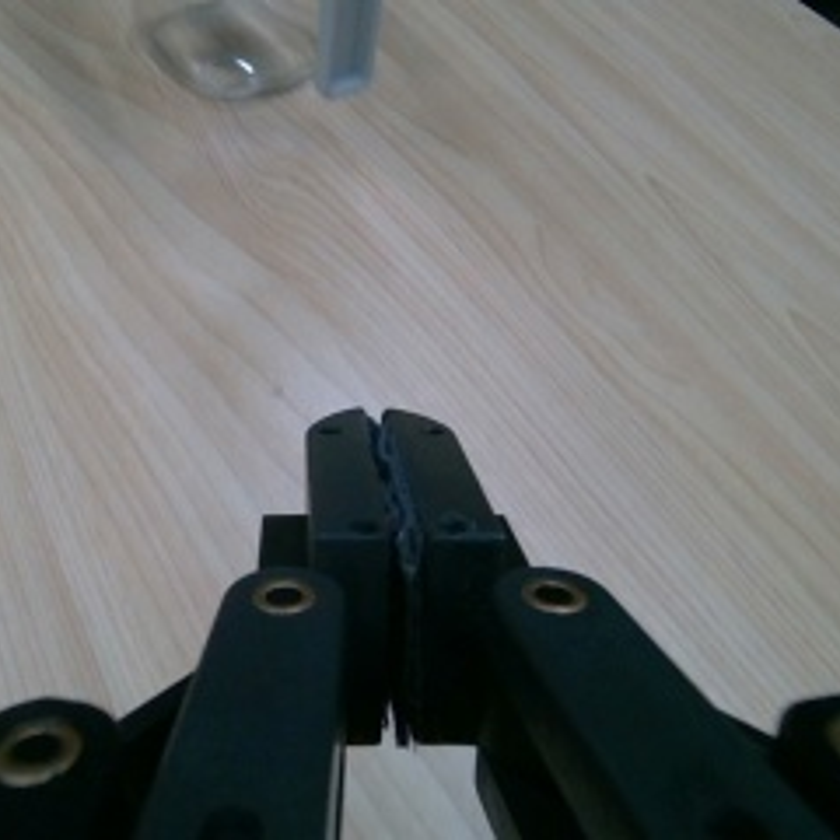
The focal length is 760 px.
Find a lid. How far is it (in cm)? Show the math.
Pixel: (348, 43)
Edges: (316, 49), (372, 49)
Size in the image = 372 - 316 = 56 px
Actual size: about 2.0 cm
Depth = focal length * actual size / size in the image = 760 * 2.0 / 56 = 27.1 cm
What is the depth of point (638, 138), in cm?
31.4
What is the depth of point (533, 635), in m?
0.07
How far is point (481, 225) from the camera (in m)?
0.28
